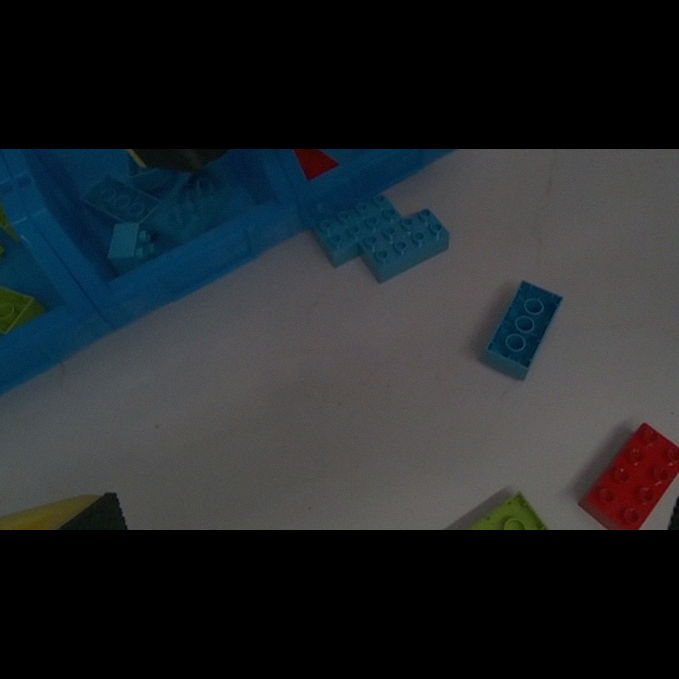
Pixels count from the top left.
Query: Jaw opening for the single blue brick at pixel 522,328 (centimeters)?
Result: 3.1
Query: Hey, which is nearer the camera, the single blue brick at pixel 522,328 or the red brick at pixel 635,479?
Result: red brick
